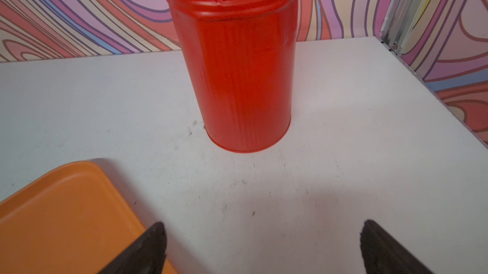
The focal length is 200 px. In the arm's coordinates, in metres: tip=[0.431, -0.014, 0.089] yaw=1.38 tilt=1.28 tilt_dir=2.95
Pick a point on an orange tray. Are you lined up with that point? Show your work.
Orange tray: at (57, 230)
Going straight down, the gripper lands at: (266, 273)
Gap right in the image: about -0.173 m
Gap up in the image: about 0.027 m
Image right, in the arm's axes = (cos(yaw), sin(yaw)) = (cos(1.38), sin(1.38)) = (0.190, 0.982)
Image up, in the arm's axes = (-sin(yaw), cos(yaw)) = (-0.982, 0.190)
Move = gap right * image right + gap up * image up = -0.173 * (0.190, 0.982) + 0.027 * (-0.982, 0.190) = (-0.059, -0.165) m
Goal = tip + move = (0.431, -0.014) + (-0.059, -0.165) = (0.372, -0.179) m
Distance to move = sqrt((-0.059)^2 + (-0.165)^2) = 0.175 m
Lined up (within 0.02 m)? 0.175 >= 0.02, so no
